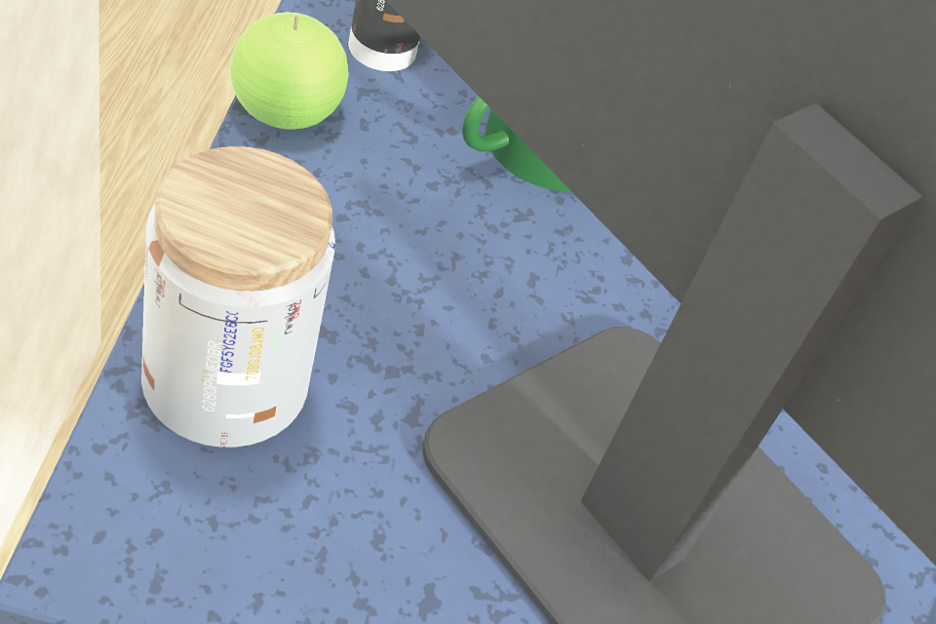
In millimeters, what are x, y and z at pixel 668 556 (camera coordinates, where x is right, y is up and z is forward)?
(99, -121, 661)

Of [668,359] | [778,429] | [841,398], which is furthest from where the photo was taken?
[778,429]

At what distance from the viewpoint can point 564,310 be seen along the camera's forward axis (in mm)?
796

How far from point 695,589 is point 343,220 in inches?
11.85

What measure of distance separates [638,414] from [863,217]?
0.183m

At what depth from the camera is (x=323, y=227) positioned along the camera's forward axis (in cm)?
61.0

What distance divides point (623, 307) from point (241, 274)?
29.5 cm

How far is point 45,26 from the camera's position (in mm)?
1140

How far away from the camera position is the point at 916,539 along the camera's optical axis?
556mm

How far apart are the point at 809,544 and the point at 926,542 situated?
0.534 ft

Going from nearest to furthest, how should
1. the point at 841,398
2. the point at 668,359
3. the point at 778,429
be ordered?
the point at 841,398, the point at 668,359, the point at 778,429

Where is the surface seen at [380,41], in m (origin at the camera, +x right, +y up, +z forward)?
(-0.058, 0.178, 0.882)

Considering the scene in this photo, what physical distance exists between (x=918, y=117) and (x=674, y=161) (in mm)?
130

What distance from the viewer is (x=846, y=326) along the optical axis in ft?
1.780

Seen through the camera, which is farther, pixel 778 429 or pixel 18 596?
pixel 778 429

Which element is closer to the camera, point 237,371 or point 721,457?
point 721,457

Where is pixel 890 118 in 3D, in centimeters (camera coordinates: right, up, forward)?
(15.4, 7.1, 48.7)

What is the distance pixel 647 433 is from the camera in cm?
63.1

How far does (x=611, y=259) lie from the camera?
831mm

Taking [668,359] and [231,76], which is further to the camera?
[231,76]

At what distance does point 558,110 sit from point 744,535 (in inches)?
9.77

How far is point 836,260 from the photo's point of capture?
49.8 cm

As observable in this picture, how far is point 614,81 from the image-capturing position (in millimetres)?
597
